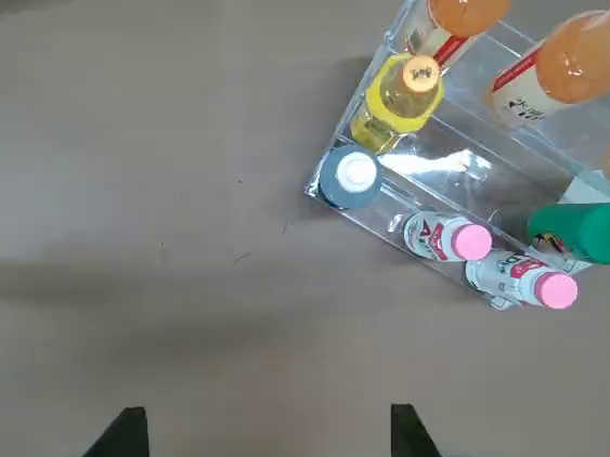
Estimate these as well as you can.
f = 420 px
Measured across, the orange cap seen at 420,69 comes to 28 mm.
The vector from the green bottle seen at 601,233 to the orange cap seen at 420,69 has a length of 261 mm.
The estimated depth of the orange cap seen at 420,69 from the camera is 322 mm.
